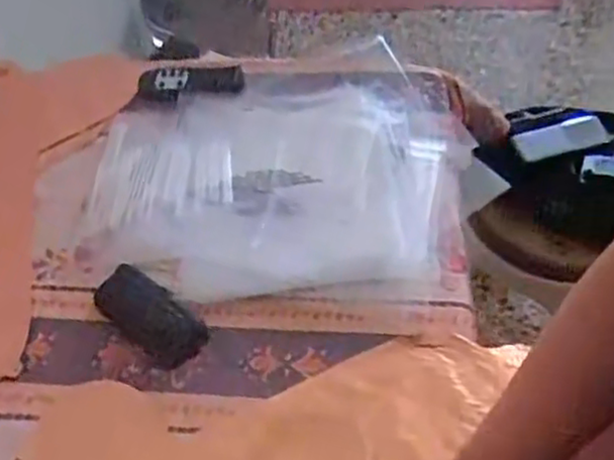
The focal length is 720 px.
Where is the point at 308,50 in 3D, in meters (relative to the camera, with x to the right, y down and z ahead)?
(0.003, -0.424, 1.709)

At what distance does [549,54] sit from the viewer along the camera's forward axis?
65.49 inches

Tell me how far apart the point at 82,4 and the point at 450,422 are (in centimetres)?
132.7

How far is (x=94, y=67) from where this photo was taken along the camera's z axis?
0.782 metres

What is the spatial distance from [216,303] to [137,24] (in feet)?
3.567

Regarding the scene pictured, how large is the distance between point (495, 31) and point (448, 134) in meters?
1.075

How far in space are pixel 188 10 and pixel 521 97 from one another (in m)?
0.771

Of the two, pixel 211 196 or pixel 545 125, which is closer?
pixel 211 196

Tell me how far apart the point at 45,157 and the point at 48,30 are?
1055 mm

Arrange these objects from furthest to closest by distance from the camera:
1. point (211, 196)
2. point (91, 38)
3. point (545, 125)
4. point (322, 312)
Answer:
1. point (91, 38)
2. point (545, 125)
3. point (211, 196)
4. point (322, 312)

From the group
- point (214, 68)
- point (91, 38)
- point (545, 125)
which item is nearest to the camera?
point (214, 68)

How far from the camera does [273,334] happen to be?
608 mm

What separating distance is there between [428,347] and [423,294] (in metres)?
0.048

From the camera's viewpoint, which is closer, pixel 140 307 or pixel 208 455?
pixel 208 455

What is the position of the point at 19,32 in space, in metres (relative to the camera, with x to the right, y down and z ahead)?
(-0.674, -0.463, 1.678)

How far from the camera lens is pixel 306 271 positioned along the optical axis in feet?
2.058

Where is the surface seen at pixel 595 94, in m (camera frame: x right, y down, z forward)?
(0.640, -0.302, 1.621)

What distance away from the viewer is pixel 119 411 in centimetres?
57.9

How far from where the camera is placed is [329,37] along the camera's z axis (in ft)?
5.587

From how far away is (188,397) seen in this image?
0.577 m

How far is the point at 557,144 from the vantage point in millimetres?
969

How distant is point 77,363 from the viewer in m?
0.606

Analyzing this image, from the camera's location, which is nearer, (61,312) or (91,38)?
(61,312)
